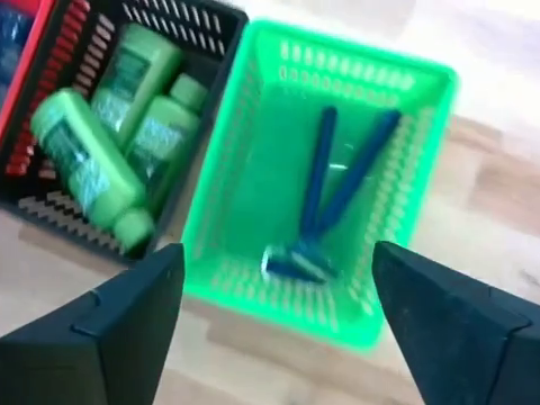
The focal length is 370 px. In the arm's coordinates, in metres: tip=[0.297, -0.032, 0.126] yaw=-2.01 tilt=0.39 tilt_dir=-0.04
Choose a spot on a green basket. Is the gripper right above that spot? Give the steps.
Green basket: pixel (266, 146)
Spot straight below the gripper: (300, 229)
Offset right in the picture ~ -0.024 m
Offset up in the picture ~ 0.055 m
Picture right, in the arm's axes = (cos(yaw), sin(yaw)) = (cos(-2.01), sin(-2.01)) = (-0.425, -0.905)
Picture up, in the arm's axes = (-sin(yaw), cos(yaw)) = (0.905, -0.425)
Move = offset right * picture right + offset up * picture up = -0.024 * (-0.425, -0.905) + 0.055 * (0.905, -0.425) = (0.060, -0.002) m
Target = tip + move = (0.297, -0.032) + (0.060, -0.002) = (0.357, -0.034) m
Distance to move = sqrt(0.060**2 + (-0.002)**2) = 0.060 m
Lined up (within 0.02 m)? 0.060 >= 0.02, so no
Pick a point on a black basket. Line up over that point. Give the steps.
Black basket: pixel (221, 33)
Spot straight below the gripper: (300, 229)
Offset right in the picture ~ -0.046 m
Offset up in the picture ~ 0.120 m
Picture right, in the arm's axes = (cos(yaw), sin(yaw)) = (cos(-2.01), sin(-2.01)) = (-0.425, -0.905)
Picture up, in the arm's axes = (-sin(yaw), cos(yaw)) = (0.905, -0.425)
Move = offset right * picture right + offset up * picture up = -0.046 * (-0.425, -0.905) + 0.120 * (0.905, -0.425) = (0.128, -0.009) m
Target = tip + move = (0.297, -0.032) + (0.128, -0.009) = (0.425, -0.041) m
Distance to move = sqrt(0.128**2 + (-0.009)**2) = 0.128 m
Already lined up (within 0.02 m)? 0.128 >= 0.02, so no
